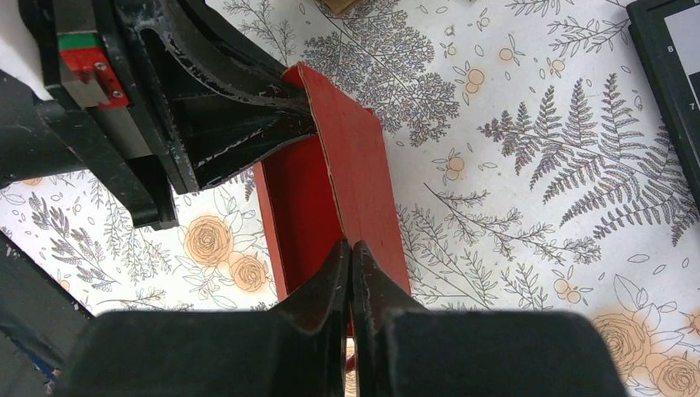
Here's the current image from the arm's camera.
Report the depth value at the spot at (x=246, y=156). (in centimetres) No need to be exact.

Approximately 18 cm

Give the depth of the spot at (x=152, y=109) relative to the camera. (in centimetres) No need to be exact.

Approximately 11 cm

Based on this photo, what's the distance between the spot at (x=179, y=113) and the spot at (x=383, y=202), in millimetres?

Approximately 119 mm

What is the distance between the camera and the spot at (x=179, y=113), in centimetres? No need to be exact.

Approximately 13 cm

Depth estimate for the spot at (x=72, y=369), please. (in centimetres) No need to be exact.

Approximately 3 cm

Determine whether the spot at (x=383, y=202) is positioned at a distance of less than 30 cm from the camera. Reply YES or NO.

YES

